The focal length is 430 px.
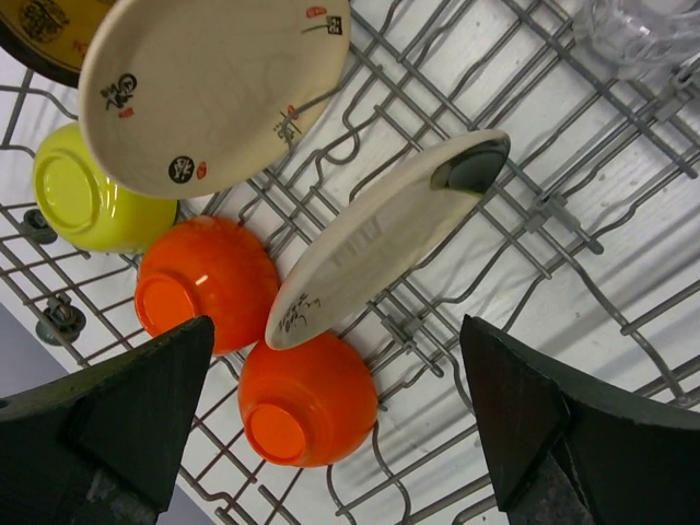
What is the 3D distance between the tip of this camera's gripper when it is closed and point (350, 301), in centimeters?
11.4

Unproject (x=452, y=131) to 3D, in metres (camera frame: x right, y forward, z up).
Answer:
(0.057, 0.256, 0.081)

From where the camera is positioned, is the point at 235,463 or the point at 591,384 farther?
the point at 235,463

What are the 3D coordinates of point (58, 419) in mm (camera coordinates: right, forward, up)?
(-49, 70, -25)

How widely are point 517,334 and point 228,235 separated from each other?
21.0 centimetres

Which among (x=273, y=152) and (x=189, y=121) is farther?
(x=273, y=152)

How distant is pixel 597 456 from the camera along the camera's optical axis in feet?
0.207

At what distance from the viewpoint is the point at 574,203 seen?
246mm

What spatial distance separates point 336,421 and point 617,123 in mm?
246

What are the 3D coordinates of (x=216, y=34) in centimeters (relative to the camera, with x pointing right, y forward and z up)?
(-6.8, 20.3, 11.1)

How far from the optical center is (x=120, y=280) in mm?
389

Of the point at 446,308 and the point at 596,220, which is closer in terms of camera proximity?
the point at 596,220

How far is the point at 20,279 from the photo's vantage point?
1.457 ft

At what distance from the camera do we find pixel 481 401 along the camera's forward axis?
120 millimetres

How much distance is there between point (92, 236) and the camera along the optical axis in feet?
1.008

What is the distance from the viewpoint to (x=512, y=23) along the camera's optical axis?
0.230m

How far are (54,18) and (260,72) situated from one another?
11.1 cm

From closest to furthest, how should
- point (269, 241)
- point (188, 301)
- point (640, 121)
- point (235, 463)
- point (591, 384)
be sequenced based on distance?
point (591, 384) → point (640, 121) → point (188, 301) → point (269, 241) → point (235, 463)

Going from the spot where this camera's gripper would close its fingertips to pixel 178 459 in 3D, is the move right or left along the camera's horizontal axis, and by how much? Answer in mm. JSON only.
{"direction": "left", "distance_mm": 41}

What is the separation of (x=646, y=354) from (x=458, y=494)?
0.175m

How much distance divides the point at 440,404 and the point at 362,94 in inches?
8.81

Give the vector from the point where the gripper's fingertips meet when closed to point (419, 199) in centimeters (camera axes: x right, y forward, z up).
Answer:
(4.0, 6.6, 5.8)

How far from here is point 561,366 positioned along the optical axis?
9.4cm

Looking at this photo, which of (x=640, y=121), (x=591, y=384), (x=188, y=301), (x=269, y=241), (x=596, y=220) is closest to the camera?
(x=591, y=384)

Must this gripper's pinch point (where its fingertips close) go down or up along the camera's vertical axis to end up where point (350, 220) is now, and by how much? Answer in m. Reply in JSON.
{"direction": "up", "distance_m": 0.040}

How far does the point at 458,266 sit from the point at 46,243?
14.06 inches

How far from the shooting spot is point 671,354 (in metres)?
0.255
